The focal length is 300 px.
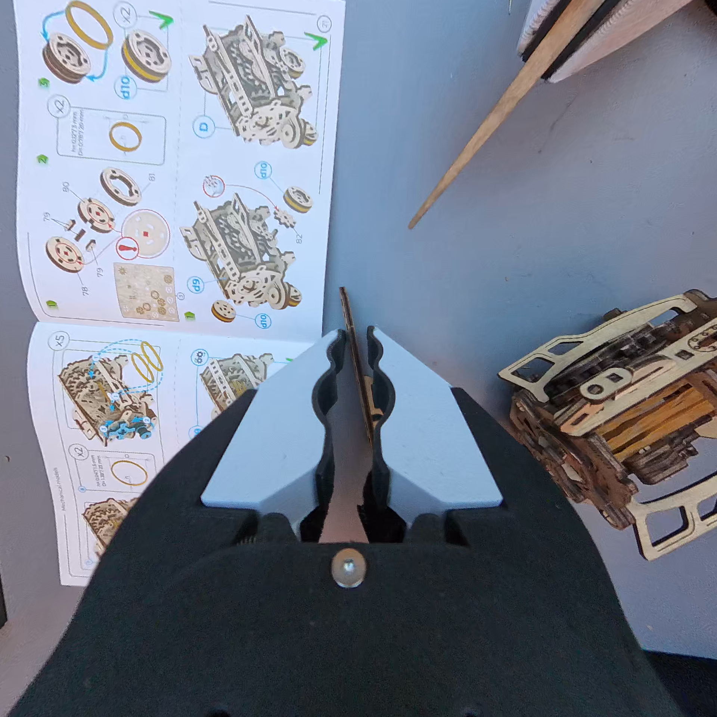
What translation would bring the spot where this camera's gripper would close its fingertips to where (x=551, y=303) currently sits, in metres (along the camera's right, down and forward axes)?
(0.100, -0.014, 0.002)

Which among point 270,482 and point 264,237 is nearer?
point 270,482

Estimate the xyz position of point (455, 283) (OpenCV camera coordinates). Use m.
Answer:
(0.049, -0.038, 0.152)

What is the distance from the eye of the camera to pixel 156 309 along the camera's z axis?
5.83 inches

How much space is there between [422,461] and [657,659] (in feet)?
0.854

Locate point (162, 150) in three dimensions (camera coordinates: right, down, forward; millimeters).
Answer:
(-90, -95, 138)

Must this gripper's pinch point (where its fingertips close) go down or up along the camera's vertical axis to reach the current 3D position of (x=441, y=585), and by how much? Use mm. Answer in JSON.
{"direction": "down", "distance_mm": 51}

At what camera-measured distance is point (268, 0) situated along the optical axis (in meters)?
0.131

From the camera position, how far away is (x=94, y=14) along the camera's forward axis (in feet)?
0.426

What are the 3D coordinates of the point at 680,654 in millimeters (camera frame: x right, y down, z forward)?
(204, 188, 191)

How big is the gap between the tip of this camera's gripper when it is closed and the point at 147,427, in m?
0.119

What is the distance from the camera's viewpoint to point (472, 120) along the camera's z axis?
140mm

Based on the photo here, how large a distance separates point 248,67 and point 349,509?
0.224 metres

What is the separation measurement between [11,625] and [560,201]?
1.266 feet

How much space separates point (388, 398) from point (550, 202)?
5.21 inches

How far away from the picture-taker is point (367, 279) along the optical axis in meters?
0.151

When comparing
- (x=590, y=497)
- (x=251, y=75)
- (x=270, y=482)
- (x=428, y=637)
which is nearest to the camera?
(x=428, y=637)

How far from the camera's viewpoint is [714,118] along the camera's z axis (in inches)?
5.58

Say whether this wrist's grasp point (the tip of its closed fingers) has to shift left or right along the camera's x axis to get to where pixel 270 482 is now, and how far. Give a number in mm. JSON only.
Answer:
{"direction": "left", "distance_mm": 19}

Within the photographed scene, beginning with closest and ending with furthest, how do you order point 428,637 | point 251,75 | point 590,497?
point 428,637
point 590,497
point 251,75

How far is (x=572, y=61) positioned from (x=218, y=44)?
14.3 cm

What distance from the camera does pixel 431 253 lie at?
0.150 meters

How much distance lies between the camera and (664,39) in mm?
136

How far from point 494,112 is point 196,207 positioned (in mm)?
128

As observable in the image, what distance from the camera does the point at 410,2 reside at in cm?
13.2

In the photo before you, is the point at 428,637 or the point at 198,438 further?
the point at 198,438
